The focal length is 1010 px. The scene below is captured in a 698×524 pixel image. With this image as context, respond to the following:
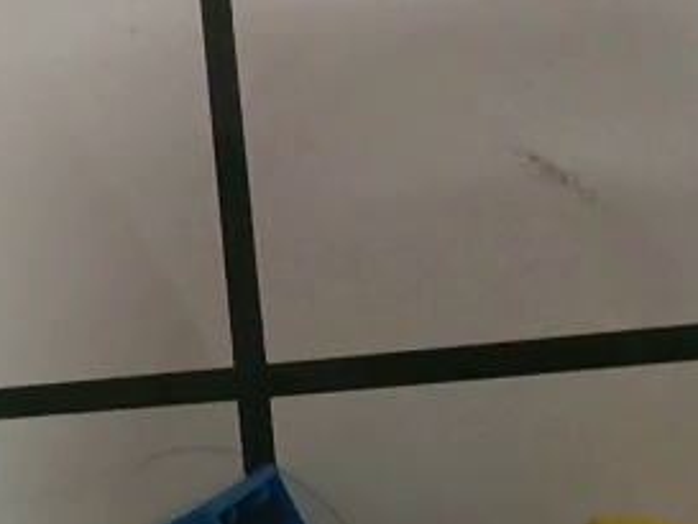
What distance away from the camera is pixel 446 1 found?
12.1 cm

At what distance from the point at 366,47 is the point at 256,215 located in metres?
0.02

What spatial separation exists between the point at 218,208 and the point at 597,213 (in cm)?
4.4

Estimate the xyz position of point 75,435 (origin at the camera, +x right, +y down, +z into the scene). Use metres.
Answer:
(-0.034, 0.021, 0.123)

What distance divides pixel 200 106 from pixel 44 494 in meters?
0.05

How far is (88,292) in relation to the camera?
12.4cm

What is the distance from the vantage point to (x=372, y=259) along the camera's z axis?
120 millimetres

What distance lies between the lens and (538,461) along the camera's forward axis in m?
0.12

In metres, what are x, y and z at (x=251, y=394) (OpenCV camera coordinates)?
(-0.012, 0.016, 0.121)

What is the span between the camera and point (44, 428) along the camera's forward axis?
0.12 meters

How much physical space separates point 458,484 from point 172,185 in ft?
0.16

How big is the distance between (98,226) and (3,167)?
0.01m

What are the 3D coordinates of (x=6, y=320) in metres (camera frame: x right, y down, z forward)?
(-0.043, 0.008, 0.125)

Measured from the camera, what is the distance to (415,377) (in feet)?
0.39

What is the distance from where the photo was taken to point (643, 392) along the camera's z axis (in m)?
0.12

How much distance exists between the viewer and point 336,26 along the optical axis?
0.402 ft

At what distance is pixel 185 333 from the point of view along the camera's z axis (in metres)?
0.12
